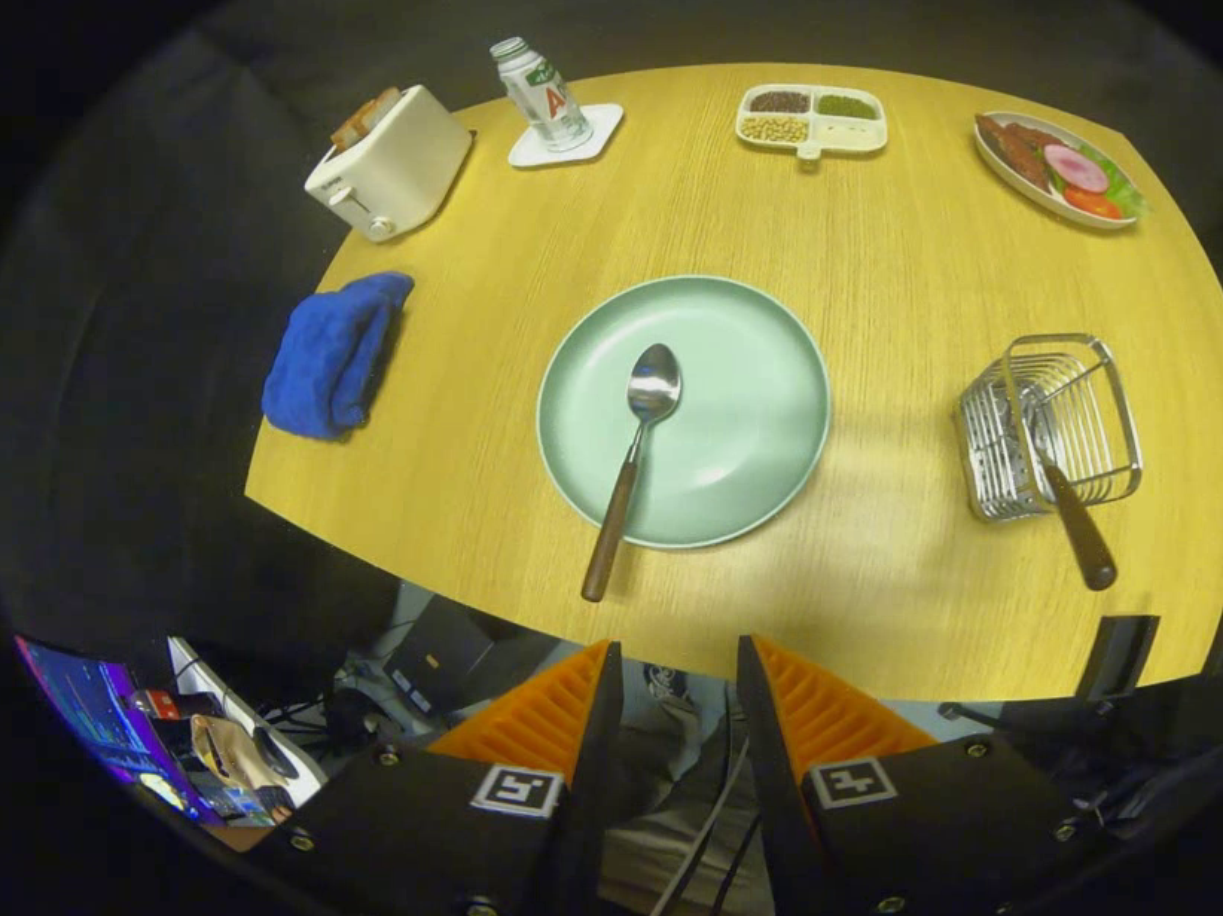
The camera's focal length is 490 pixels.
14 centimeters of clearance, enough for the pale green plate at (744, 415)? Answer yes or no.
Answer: no
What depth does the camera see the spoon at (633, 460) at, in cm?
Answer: Its depth is about 32.6 centimeters.
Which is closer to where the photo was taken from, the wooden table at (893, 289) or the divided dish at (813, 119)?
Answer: The wooden table sits closer.
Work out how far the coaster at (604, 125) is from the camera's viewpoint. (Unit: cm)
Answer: Close to 47.0 centimeters.
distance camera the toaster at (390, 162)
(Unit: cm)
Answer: 39.5 centimeters from the camera.
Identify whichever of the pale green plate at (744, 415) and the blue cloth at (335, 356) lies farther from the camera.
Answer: That's the blue cloth.
